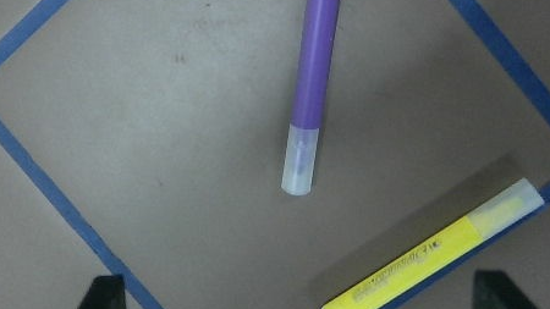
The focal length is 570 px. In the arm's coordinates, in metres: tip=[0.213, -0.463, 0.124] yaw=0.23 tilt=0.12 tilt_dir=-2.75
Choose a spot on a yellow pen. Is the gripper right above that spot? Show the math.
Yellow pen: pixel (518, 200)
Going straight down, the gripper lands at: (307, 156)
Error right in the image ≈ 0.105 m
Error up in the image ≈ -0.020 m
Image right, in the arm's axes = (cos(yaw), sin(yaw)) = (cos(0.23), sin(0.23)) = (0.974, 0.228)
Image up, in the arm's axes = (-sin(yaw), cos(yaw)) = (-0.228, 0.974)
Move = error right × image right + error up × image up = 0.105 × (0.974, 0.228) + (-0.020) × (-0.228, 0.974) = (0.107, 0.004) m
Goal = tip + move = (0.213, -0.463) + (0.107, 0.004) = (0.320, -0.459) m
Distance to move = √(0.107² + 0.004²) = 0.107 m
Lined up (within 0.02 m)? 0.107 ≥ 0.02, so no
